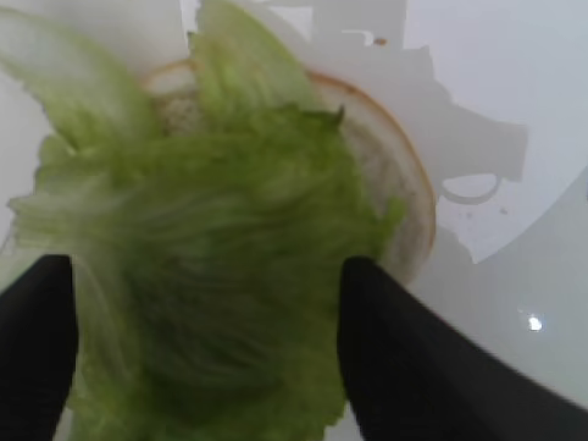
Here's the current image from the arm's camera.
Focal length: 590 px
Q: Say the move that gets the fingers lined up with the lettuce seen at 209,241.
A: About 0.000 m to the right and 0.009 m up.
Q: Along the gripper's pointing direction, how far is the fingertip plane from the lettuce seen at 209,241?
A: About 0.008 m.
